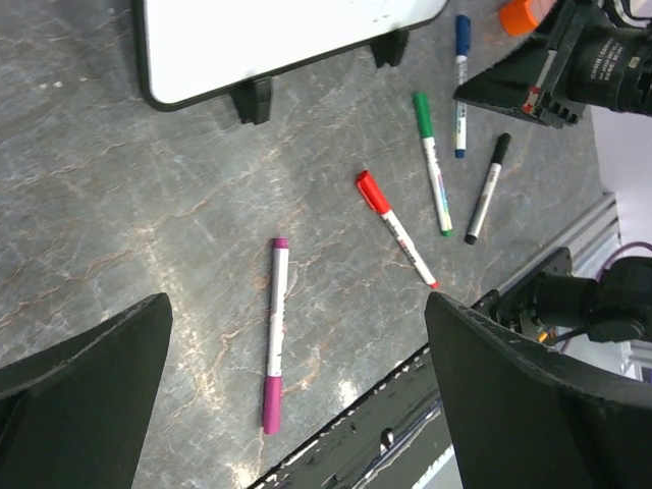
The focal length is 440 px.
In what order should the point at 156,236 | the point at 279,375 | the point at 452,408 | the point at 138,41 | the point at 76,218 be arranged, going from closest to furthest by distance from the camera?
the point at 452,408 < the point at 138,41 < the point at 76,218 < the point at 156,236 < the point at 279,375

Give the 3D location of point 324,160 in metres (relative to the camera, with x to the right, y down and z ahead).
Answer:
(-0.002, -0.067, 0.352)

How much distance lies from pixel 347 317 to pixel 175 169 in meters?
0.185

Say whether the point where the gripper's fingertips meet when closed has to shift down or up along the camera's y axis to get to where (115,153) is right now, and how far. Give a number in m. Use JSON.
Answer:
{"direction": "up", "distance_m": 0.072}

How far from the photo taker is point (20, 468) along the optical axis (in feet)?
0.226

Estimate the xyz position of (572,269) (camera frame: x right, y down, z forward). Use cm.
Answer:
(34.0, 3.5, 62.5)

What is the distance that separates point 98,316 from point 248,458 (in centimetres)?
15.1

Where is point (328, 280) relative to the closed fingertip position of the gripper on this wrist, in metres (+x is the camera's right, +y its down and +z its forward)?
(0.011, 0.010, 0.209)

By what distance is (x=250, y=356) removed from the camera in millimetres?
313

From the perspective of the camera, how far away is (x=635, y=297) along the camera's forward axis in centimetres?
45.3

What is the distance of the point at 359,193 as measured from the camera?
0.377m

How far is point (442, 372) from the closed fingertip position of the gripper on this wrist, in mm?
51

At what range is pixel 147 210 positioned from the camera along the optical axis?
0.264 meters

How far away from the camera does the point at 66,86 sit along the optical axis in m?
0.235

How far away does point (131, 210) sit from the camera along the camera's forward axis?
258 mm

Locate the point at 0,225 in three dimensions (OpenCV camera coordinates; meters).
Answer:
(-0.168, -0.010, 0.217)

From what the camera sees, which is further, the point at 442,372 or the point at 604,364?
the point at 604,364

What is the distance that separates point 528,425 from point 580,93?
35.3 cm

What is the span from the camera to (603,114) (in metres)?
0.688

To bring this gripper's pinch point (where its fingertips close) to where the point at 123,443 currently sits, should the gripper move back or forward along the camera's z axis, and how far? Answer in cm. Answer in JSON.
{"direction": "back", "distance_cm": 4.5}

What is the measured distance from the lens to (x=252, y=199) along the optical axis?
31.1cm

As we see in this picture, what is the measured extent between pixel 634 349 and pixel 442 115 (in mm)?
596

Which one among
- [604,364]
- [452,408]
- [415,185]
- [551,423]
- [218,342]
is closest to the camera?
[551,423]

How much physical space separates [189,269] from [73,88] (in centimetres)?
12.4

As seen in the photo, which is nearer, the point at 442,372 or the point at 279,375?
the point at 442,372

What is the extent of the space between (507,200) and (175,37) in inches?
16.94
